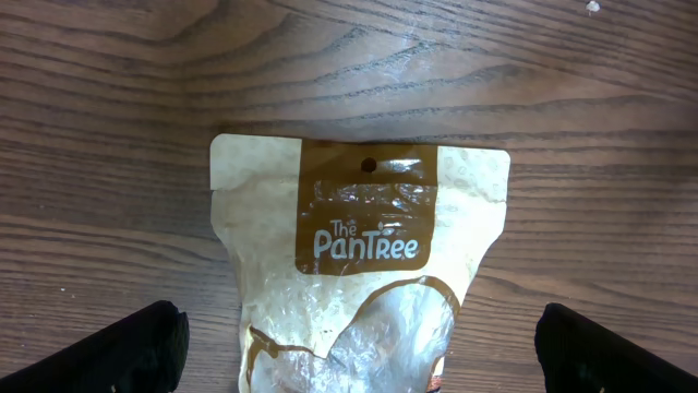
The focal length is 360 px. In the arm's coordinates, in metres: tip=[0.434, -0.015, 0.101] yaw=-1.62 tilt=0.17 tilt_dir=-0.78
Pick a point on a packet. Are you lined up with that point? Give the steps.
Packet: pixel (357, 225)
Where the gripper would land: (329, 213)
Offset right in the image ≈ 0.013 m
Offset up in the image ≈ -0.006 m
Image right, in the arm's axes = (cos(yaw), sin(yaw)) = (cos(-1.62), sin(-1.62)) = (-0.049, -0.999)
Image up, in the arm's axes = (-sin(yaw), cos(yaw)) = (0.999, -0.049)
Move = offset right × image right + offset up × image up = 0.013 × (-0.049, -0.999) + (-0.006) × (0.999, -0.049) = (-0.007, -0.013) m
New position = tip + move = (0.434, -0.015) + (-0.007, -0.013) = (0.427, -0.028) m
Length of the move = √((-0.007)² + (-0.013)²) = 0.015 m
Lined up (within 0.02 m)? 0.015 < 0.02, so yes
